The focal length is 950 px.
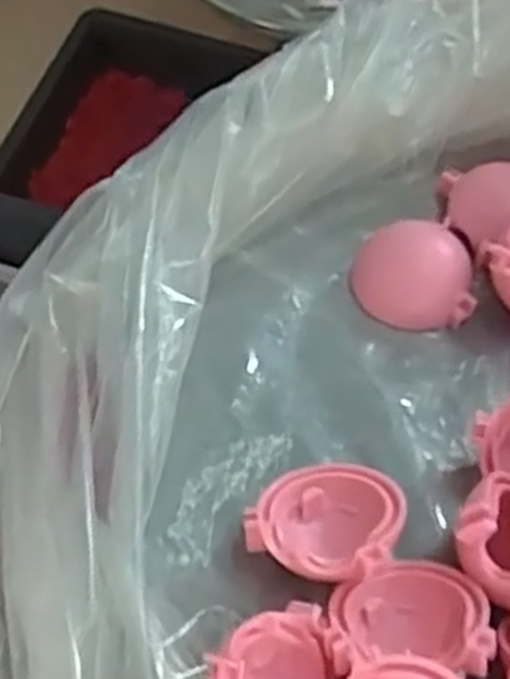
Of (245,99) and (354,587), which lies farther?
(245,99)

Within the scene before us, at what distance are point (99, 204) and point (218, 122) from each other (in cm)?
3.4

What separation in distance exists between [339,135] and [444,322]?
0.05 meters

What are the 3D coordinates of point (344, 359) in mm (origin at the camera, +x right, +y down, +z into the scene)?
(21, 5, 227)

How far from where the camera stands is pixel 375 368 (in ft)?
0.74

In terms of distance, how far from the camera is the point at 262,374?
0.23m

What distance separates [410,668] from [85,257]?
0.379ft

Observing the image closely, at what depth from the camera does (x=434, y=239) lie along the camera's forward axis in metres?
0.24

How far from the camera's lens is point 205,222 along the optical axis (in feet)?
0.71

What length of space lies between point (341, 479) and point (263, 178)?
0.07 meters

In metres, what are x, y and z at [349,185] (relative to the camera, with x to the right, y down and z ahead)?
(0.024, -0.039, 0.246)

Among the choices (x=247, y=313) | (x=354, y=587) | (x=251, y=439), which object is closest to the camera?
(x=354, y=587)

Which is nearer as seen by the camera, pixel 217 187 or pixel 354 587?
pixel 354 587

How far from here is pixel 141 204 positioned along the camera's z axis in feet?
0.72

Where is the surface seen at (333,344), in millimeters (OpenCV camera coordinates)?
(19, 1, 231)

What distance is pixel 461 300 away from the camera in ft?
0.76

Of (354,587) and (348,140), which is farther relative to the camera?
(348,140)

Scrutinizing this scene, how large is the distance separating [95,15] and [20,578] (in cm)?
119.9

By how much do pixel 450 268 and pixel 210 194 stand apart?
0.06 meters

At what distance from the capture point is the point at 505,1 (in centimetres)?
24.4

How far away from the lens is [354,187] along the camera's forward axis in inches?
9.73

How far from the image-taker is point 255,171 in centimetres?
22.2

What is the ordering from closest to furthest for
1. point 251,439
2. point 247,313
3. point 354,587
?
1. point 354,587
2. point 251,439
3. point 247,313
